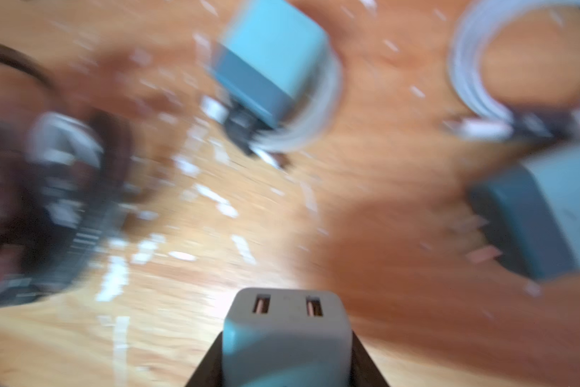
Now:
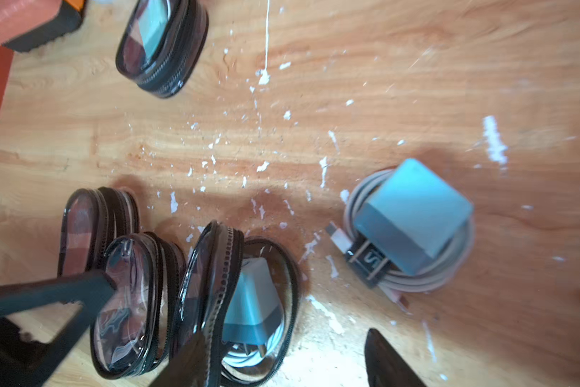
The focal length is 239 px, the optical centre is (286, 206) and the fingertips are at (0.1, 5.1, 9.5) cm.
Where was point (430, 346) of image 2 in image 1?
[310, 205]
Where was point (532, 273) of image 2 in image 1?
[395, 111]
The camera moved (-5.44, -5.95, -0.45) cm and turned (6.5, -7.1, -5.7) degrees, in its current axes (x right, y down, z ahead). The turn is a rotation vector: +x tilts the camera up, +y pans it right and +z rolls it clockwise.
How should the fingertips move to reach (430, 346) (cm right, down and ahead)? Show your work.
Same point in image 1: (310, 205)
Lens distortion: small, but non-square pixels can throw off triangulation
Depth by eye ~ 14.0 cm
Right of the camera ~ 8.4 cm
Down from the camera ~ 7.6 cm
From the fingertips = (right, down, depth) - fingertips = (8.4, 7.6, 14.0) - (0.1, 5.1, 9.5) = (8.3, 2.5, 4.5) cm
Is that point where the fingertips would close? no
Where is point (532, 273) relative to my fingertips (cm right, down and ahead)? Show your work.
Same point in image 1: (395, 111)
Lens distortion: small, but non-square pixels can throw off triangulation
Depth by eye ~ 12.7 cm
Right of the camera ~ 13.1 cm
Down from the camera ~ 3.3 cm
From the fingertips = (right, down, depth) - fingertips = (13.1, 3.3, 12.7) - (0.1, 5.1, 9.5) = (13.0, -1.8, 3.2) cm
Is that point where the fingertips would close? no
